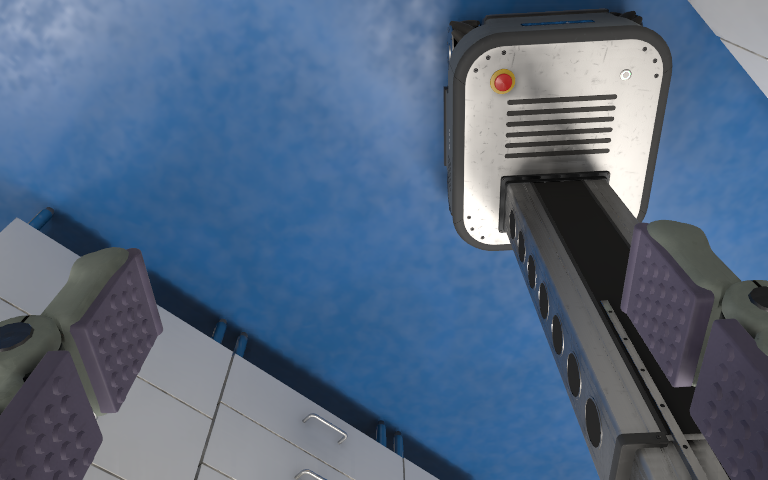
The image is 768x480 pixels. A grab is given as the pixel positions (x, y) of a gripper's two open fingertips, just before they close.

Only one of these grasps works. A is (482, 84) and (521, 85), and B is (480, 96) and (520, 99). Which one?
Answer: A

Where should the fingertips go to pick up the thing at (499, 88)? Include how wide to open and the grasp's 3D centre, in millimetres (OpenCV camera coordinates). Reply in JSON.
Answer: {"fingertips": [[489, 90], [515, 72]], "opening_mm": 56, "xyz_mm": [223, -299, 1163]}

